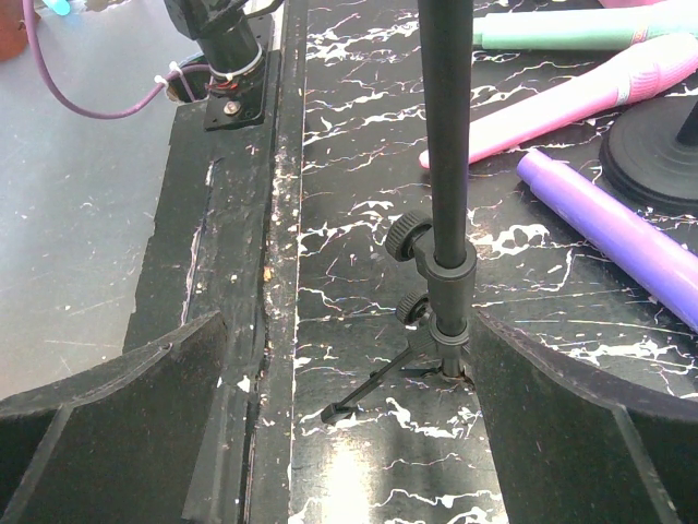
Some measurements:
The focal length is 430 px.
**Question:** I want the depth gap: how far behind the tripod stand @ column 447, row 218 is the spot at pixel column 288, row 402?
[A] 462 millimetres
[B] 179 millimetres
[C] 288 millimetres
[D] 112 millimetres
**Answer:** [B] 179 millimetres

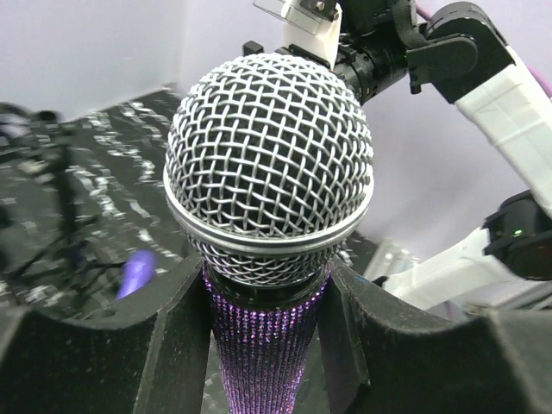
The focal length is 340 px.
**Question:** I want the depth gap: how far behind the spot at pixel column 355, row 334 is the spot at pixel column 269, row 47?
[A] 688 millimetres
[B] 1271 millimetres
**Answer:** [A] 688 millimetres

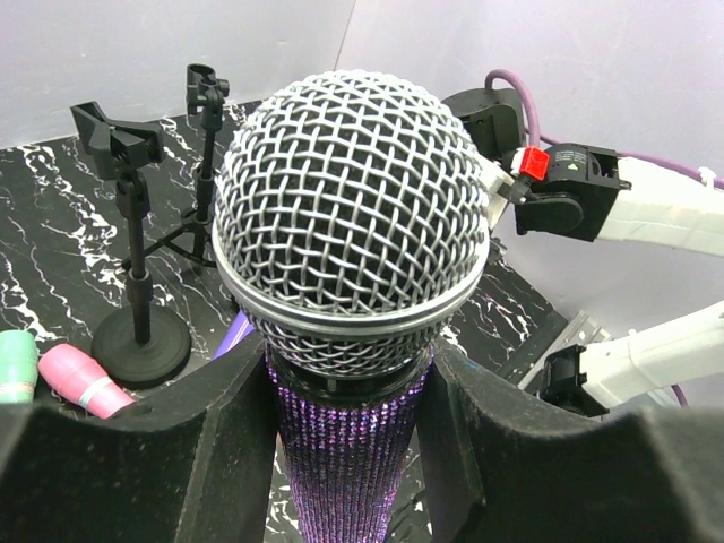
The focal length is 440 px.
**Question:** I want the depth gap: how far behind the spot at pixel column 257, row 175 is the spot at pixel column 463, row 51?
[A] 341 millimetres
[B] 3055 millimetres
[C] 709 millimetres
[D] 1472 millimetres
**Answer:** [C] 709 millimetres

